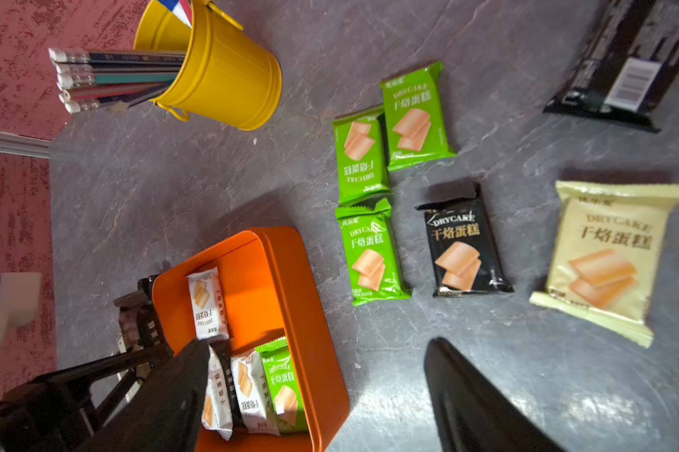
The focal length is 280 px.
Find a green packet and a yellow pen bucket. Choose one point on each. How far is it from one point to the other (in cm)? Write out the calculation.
Green packet: pixel (413, 111), depth ≈ 22.6 cm
Yellow pen bucket: pixel (225, 86), depth ≈ 26.3 cm
Difference in the image plane ≈ 16.7 cm
Depth difference = 26.3 - 22.6 = 3.7 cm
Straight-line distance = √(difference in the image plane² + depth difference²) = √(16.7² + 3.7²) = 17.1 cm
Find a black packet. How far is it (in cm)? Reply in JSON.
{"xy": [457, 221], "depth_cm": 20.3}
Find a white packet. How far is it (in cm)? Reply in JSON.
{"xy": [203, 281], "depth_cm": 34.6}
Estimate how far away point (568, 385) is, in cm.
18.2
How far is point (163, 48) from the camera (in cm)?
28.4
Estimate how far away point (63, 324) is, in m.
0.601
